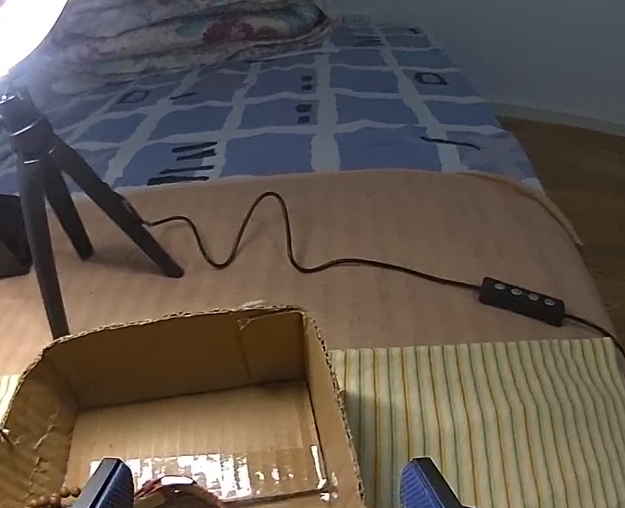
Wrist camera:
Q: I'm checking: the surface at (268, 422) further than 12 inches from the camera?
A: no
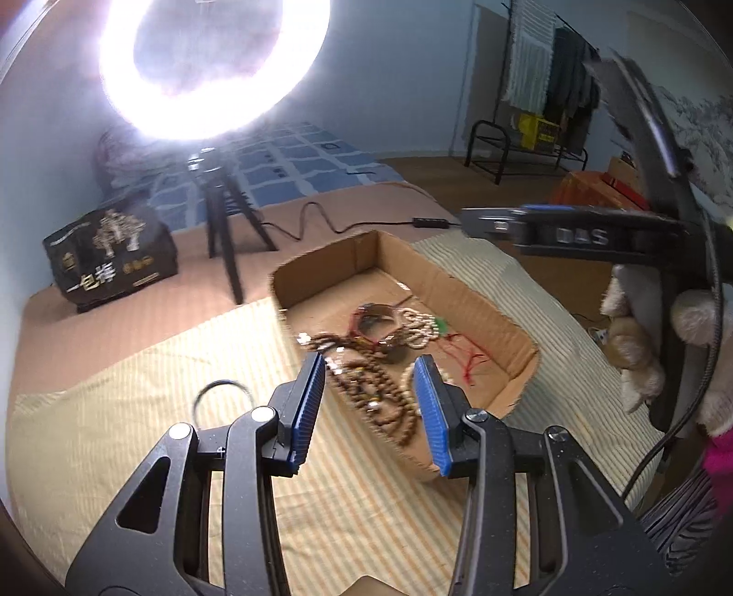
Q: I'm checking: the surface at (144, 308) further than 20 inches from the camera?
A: no
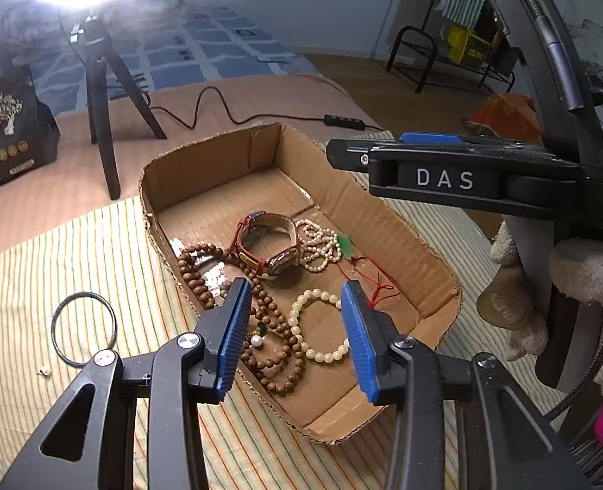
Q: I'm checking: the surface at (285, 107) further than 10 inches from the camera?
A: yes
